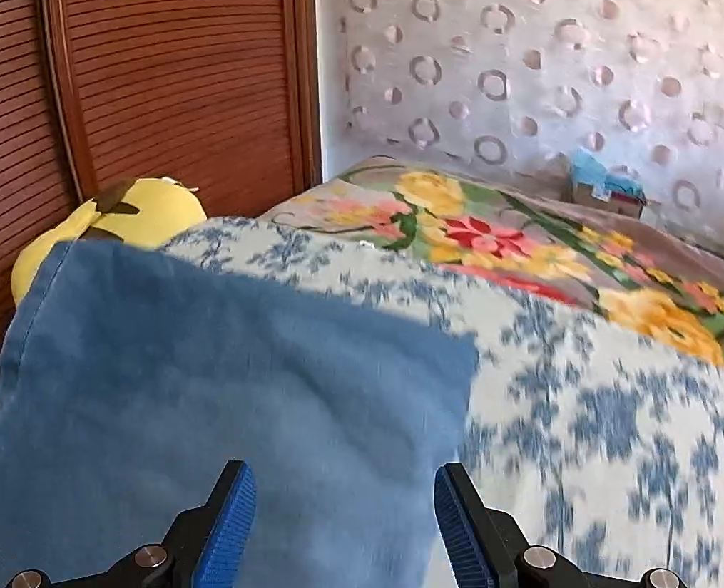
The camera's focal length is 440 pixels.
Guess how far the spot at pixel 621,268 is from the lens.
42.5 inches from the camera.
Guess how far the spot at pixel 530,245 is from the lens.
44.7 inches from the camera.
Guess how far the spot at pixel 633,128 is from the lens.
65.3 inches from the camera.
